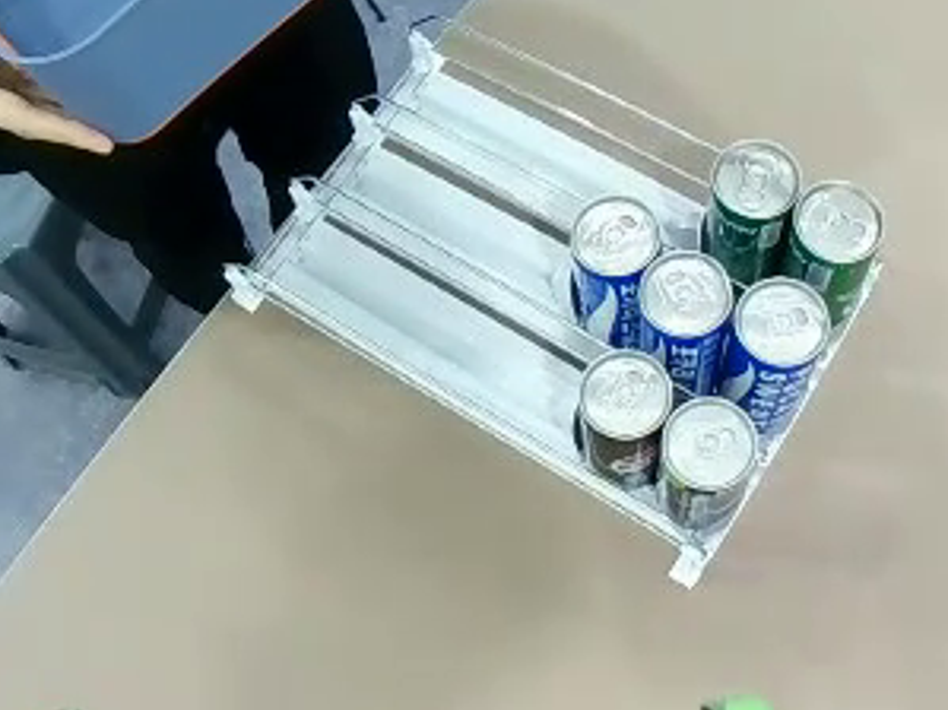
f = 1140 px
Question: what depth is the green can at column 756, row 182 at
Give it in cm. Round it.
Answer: ~62 cm

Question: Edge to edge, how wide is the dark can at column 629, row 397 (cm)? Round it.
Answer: ~5 cm

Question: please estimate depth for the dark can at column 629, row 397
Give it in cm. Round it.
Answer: ~61 cm

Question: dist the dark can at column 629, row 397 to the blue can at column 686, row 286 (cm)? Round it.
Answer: ~7 cm

